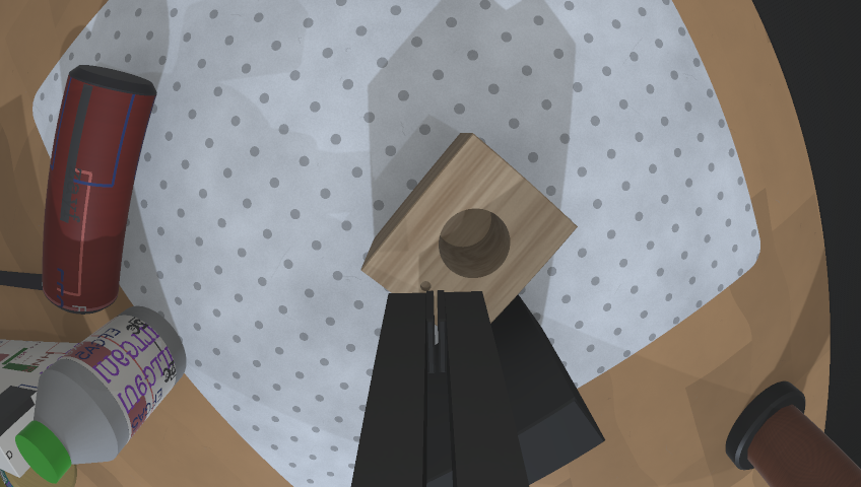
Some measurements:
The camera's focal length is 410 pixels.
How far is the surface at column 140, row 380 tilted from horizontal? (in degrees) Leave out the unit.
90
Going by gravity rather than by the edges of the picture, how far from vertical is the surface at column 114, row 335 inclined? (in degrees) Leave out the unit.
0
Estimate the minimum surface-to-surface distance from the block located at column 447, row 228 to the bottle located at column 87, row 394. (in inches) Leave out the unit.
6
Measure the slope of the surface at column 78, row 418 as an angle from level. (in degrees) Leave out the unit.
55
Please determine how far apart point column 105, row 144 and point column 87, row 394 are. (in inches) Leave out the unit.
5
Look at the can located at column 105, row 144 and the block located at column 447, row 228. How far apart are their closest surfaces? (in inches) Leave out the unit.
5
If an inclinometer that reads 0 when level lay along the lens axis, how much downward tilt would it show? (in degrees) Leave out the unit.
74
